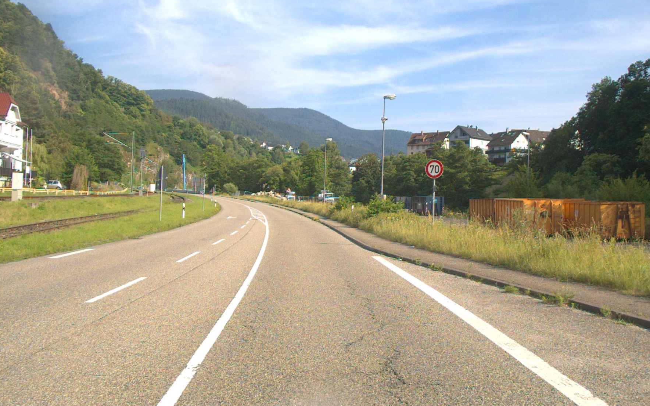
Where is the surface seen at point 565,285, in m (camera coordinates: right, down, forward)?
(4.36, 1.43, 10.66)

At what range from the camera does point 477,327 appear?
293 inches

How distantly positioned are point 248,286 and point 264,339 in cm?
441

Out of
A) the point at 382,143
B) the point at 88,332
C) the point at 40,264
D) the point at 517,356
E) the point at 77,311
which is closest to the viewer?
the point at 517,356

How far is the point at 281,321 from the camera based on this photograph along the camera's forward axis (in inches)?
312

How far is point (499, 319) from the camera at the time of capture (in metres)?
7.94

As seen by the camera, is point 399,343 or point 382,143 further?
point 382,143

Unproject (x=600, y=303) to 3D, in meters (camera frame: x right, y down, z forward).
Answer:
(4.32, 1.50, 9.22)

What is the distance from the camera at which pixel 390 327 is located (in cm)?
751

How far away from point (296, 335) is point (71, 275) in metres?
7.94

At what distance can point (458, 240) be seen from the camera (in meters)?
16.8

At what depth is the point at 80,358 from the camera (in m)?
6.08

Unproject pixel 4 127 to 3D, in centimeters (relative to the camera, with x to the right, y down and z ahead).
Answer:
(-3925, -884, 7353)

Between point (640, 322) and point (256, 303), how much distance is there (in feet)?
18.0

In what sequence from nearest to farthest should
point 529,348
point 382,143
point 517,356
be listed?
point 517,356 < point 529,348 < point 382,143

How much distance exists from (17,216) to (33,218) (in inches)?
48.5

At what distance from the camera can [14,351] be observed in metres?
6.43

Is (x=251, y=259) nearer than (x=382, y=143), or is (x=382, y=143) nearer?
(x=251, y=259)

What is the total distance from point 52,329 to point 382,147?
32905 millimetres

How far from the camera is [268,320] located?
26.6 feet

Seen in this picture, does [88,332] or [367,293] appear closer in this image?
[88,332]

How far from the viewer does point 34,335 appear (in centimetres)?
724

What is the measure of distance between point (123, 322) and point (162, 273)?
557 cm
